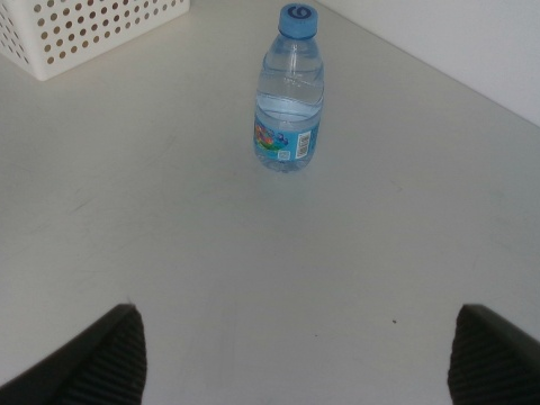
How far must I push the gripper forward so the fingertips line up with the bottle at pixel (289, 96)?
353 mm
